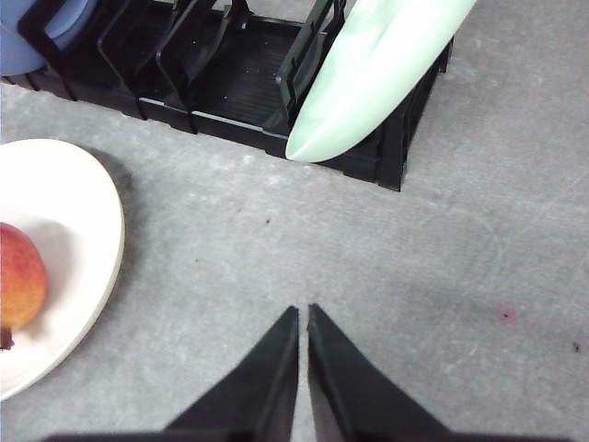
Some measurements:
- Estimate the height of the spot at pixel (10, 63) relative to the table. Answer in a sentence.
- The spot at pixel (10, 63) is 5.4 cm above the table.
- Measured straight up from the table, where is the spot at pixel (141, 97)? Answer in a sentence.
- Measured up from the table, the spot at pixel (141, 97) is at 2.2 cm.
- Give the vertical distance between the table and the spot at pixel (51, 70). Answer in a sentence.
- Measured up from the table, the spot at pixel (51, 70) is at 3.2 cm.
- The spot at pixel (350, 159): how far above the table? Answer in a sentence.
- Measured up from the table, the spot at pixel (350, 159) is at 1.9 cm.
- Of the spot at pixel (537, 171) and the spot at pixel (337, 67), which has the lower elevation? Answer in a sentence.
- The one that's lower is the spot at pixel (537, 171).
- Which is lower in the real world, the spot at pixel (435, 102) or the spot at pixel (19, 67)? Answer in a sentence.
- The one that's lower is the spot at pixel (435, 102).
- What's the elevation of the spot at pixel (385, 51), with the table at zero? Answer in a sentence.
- Relative to the table, the height of the spot at pixel (385, 51) is 14.1 cm.
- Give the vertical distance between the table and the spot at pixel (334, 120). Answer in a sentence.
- Measured up from the table, the spot at pixel (334, 120) is at 11.2 cm.
